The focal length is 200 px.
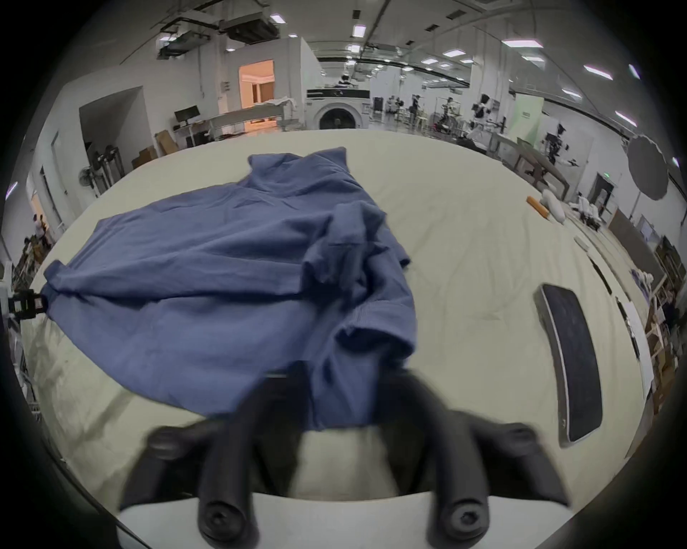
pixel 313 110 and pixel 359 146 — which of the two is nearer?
pixel 359 146

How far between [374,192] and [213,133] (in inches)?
93.23

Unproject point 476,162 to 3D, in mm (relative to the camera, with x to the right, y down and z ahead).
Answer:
(455, -388, 531)

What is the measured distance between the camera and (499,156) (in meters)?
4.172

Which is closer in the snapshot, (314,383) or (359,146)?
(314,383)

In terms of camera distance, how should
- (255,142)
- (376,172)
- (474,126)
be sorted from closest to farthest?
(376,172) → (255,142) → (474,126)

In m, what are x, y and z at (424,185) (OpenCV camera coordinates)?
(0.132, -0.147, 0.298)

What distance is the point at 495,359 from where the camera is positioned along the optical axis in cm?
11.4

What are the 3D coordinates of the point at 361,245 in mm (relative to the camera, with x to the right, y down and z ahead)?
(17, -28, 189)

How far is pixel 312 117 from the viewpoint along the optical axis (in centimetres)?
151.5

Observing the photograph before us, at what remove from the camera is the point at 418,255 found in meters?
0.183

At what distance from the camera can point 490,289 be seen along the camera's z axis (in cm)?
15.7

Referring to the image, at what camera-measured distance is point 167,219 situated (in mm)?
221

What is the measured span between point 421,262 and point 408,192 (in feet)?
0.480

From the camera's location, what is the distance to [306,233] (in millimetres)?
225

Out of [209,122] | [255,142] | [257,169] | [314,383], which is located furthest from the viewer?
[209,122]

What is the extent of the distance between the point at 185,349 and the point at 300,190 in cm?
22.3

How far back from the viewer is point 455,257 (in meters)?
0.183

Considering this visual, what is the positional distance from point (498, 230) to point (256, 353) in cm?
32.8

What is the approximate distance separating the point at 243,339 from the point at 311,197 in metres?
0.173

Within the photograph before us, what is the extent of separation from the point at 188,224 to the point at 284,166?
16.1 centimetres

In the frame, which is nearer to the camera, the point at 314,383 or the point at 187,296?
the point at 314,383

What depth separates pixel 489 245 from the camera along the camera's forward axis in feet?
0.660
